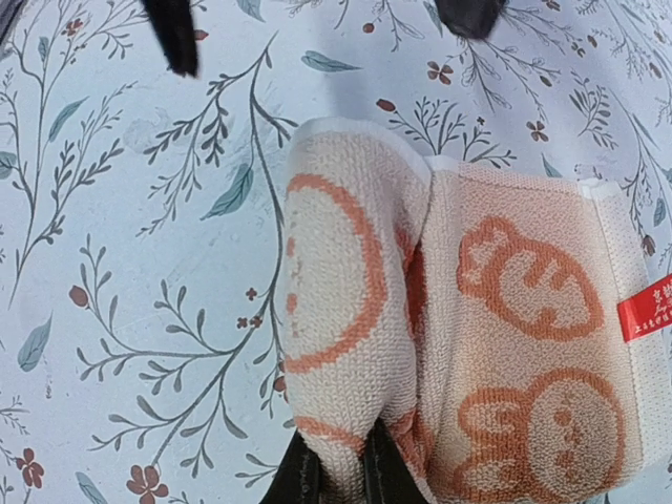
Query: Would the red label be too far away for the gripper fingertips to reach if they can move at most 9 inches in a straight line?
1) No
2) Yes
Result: 1) No
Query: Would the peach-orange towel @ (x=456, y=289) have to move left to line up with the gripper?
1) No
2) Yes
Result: 2) Yes
